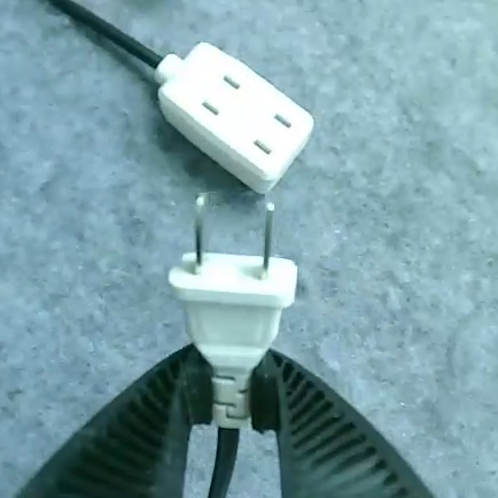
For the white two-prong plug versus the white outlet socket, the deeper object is the white outlet socket.
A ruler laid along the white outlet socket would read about 56mm.
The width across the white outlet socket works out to 32mm.
